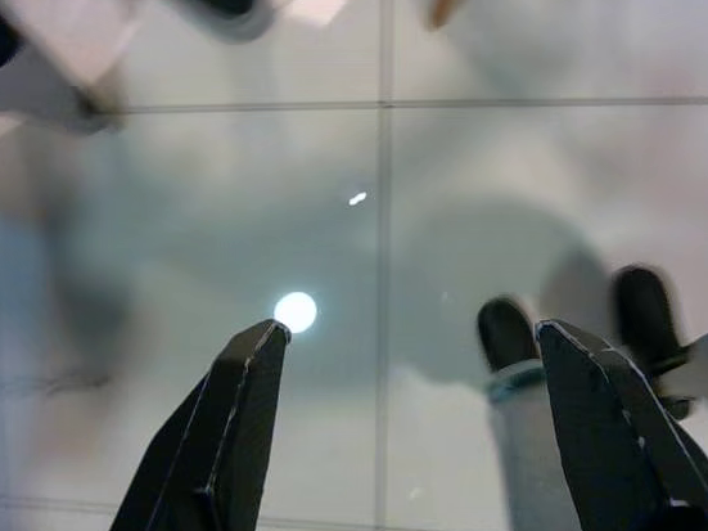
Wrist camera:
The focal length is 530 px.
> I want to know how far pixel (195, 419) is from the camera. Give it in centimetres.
7.8 centimetres from the camera.
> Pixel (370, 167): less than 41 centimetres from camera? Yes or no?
No.
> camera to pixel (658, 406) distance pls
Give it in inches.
It's about 3.0 inches away.
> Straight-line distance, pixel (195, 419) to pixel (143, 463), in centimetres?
They're about 0.9 centimetres apart.
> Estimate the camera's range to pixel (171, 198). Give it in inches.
Roughly 32.7 inches from the viewpoint.
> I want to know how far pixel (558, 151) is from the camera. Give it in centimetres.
62.6 centimetres from the camera.
